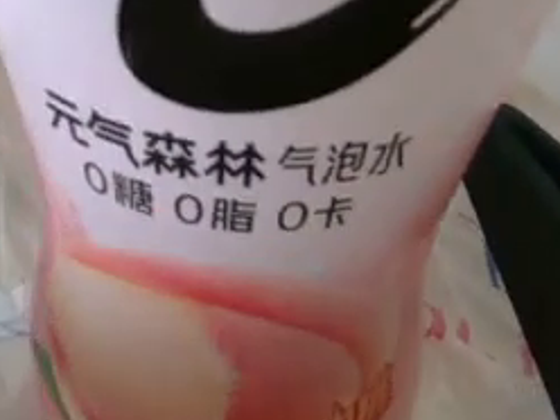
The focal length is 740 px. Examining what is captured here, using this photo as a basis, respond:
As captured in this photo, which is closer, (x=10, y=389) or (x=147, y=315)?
(x=147, y=315)

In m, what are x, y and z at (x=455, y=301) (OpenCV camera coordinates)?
(0.040, 0.022, 0.194)

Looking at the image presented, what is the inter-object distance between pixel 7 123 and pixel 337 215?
0.171 m

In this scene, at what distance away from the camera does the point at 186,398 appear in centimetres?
10.0

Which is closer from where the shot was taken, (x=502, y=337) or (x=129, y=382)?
(x=129, y=382)

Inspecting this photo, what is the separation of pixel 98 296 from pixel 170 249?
0.058 feet

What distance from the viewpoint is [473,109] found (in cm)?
7.8

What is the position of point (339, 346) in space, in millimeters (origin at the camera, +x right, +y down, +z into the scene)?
(7, 17, 101)

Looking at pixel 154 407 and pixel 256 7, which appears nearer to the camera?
pixel 256 7

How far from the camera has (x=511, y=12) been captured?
6.7 centimetres

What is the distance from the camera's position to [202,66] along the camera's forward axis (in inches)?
2.38

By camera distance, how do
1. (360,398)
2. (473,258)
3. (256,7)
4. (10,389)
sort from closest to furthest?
(256,7), (360,398), (10,389), (473,258)

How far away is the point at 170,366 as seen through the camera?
0.096 m

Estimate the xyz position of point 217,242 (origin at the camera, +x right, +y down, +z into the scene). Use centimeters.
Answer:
(-0.7, 0.3, 7.9)

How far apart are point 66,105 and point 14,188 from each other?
5.94 inches

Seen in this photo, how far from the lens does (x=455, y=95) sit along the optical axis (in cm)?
7.3

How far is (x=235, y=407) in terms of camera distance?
0.101m

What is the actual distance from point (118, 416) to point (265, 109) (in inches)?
2.38

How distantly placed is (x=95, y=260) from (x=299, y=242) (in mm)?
25

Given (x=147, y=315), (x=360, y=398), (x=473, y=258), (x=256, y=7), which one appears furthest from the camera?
(x=473, y=258)

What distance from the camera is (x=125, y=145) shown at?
0.069 m

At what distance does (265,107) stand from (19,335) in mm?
134

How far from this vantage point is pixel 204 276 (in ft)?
0.276
